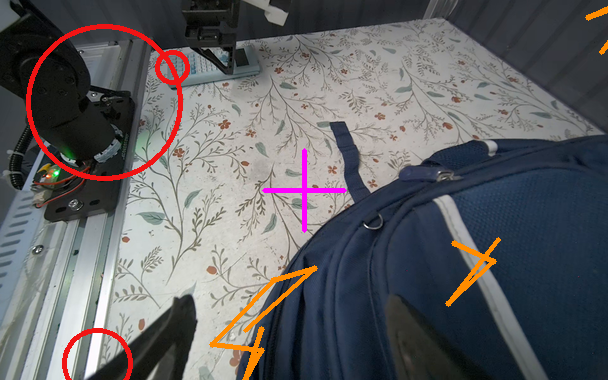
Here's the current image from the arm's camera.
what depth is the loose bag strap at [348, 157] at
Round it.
28 centimetres.
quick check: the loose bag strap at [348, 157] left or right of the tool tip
Right.
